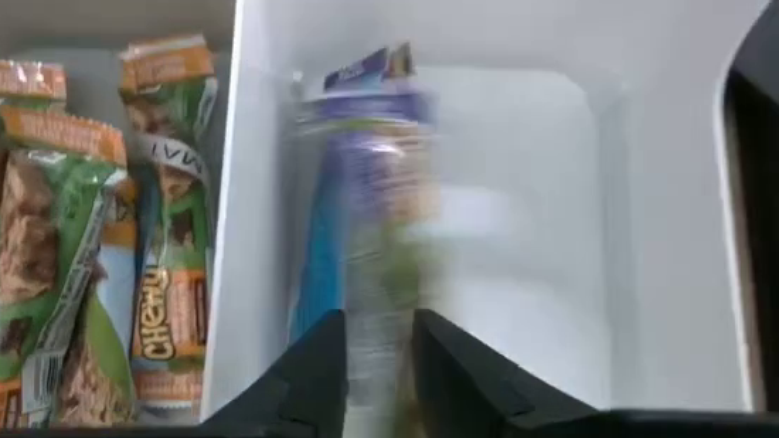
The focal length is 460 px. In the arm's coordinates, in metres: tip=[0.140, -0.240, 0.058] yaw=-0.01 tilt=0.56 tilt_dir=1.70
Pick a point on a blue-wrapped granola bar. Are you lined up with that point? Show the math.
Blue-wrapped granola bar: pixel (361, 204)
Going straight down, the gripper lands at: (379, 327)
Offset right in the picture ~ -0.004 m
Offset up in the picture ~ 0.029 m
Picture right, in the arm's axes = (cos(yaw), sin(yaw)) = (cos(-0.01), sin(-0.01)) = (1.000, -0.010)
Picture up, in the arm's axes = (-sin(yaw), cos(yaw)) = (0.010, 1.000)
Move = offset right * picture right + offset up * picture up = -0.004 * (1.000, -0.010) + 0.029 * (0.010, 1.000) = (-0.004, 0.029) m
New position = tip + move = (0.140, -0.240) + (-0.004, 0.029) = (0.136, -0.211) m
Length of the move = sqrt((-0.004)**2 + 0.029**2) = 0.029 m
Lined up (within 0.02 m)? 0.029 >= 0.02, so no
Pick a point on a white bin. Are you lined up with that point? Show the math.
White bin: pixel (526, 217)
Going straight down, the gripper lands at: (379, 327)
Offset right in the picture ~ 0.058 m
Offset up in the picture ~ 0.044 m
Picture right, in the arm's axes = (cos(yaw), sin(yaw)) = (cos(-0.01), sin(-0.01)) = (1.000, -0.010)
Picture up, in the arm's axes = (-sin(yaw), cos(yaw)) = (0.010, 1.000)
Move = offset right * picture right + offset up * picture up = 0.058 * (1.000, -0.010) + 0.044 * (0.010, 1.000) = (0.058, 0.043) m
New position = tip + move = (0.140, -0.240) + (0.058, 0.043) = (0.198, -0.197) m
Length of the move = sqrt(0.058**2 + 0.043**2) = 0.072 m
Lined up (within 0.02 m)? 0.072 >= 0.02, so no
